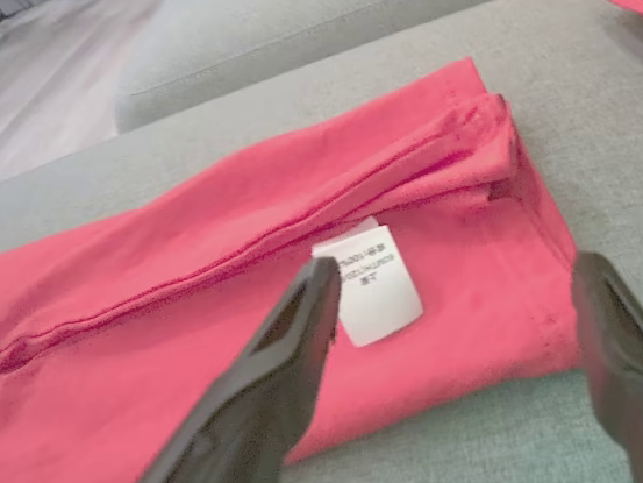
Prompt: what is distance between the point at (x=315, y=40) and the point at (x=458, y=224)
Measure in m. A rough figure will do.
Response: The distance separating the point at (x=315, y=40) and the point at (x=458, y=224) is roughly 0.45 m.

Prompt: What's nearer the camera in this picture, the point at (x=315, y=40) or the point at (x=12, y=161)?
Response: Out of the point at (x=315, y=40) and the point at (x=12, y=161), closest to the camera is the point at (x=315, y=40).

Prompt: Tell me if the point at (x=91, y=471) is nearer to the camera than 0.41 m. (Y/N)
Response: Y

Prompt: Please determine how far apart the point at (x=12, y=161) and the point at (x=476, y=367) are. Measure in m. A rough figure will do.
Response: From the point at (x=12, y=161) to the point at (x=476, y=367) it is 1.85 m.

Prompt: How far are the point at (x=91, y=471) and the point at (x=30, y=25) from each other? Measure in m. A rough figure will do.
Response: Straight-line distance, the point at (x=91, y=471) to the point at (x=30, y=25): 3.79 m.

